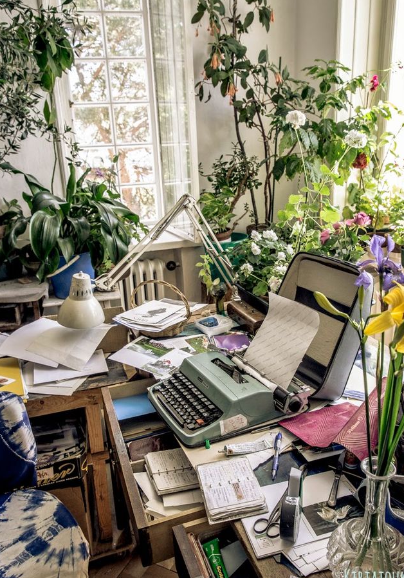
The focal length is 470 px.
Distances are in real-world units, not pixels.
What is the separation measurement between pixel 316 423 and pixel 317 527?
11.6 inches

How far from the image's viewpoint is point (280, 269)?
1650 mm

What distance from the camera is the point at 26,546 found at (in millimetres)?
1092

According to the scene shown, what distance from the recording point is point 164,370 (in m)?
1.39

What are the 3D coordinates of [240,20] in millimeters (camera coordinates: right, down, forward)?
(232, -1618, 2848)

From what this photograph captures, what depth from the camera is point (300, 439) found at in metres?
1.08

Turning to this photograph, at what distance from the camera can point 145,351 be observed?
1520 mm

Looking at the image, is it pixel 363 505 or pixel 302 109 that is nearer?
pixel 363 505

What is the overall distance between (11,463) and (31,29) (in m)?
2.16

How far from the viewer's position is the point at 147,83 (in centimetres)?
303

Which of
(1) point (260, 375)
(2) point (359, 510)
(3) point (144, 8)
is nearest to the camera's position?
(2) point (359, 510)

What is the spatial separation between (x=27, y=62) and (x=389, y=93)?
1.84 meters

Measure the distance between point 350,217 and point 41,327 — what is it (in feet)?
4.85

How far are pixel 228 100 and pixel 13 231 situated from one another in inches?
62.8

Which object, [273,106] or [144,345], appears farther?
[273,106]

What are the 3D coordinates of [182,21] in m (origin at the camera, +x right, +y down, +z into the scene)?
(-0.10, -1.37, 2.43)

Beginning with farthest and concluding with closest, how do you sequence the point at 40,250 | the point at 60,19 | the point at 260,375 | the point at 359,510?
1. the point at 60,19
2. the point at 40,250
3. the point at 260,375
4. the point at 359,510

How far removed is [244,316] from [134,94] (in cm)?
201

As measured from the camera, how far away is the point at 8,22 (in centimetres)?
248

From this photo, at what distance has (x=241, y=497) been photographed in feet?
3.02

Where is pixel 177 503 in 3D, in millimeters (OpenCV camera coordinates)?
(-52, 456, 992)

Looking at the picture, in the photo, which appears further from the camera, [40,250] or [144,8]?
[144,8]

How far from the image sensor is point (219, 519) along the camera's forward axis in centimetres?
89
